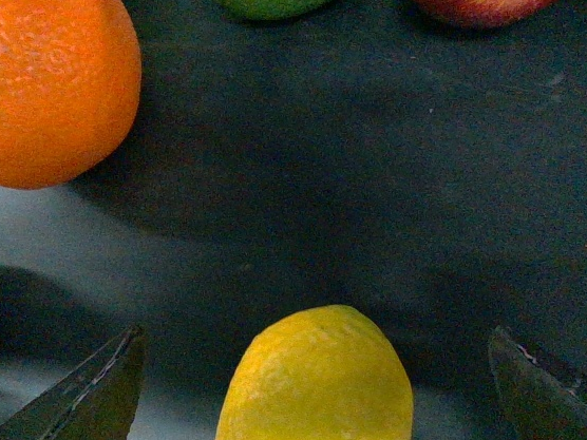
Would moving the gripper 5cm in its pointing direction leave it still before the red apple?
Answer:
yes
how far left or right do the fingers have to go to be in line with the red apple
Give it in centimetres.
Answer:
right by 5.3cm
Quick one: gripper-relative move to the slimmer yellow oval fruit, all three components? Give it in centimetres.
Answer:
right by 0.0cm, then down by 0.8cm, then back by 1.5cm
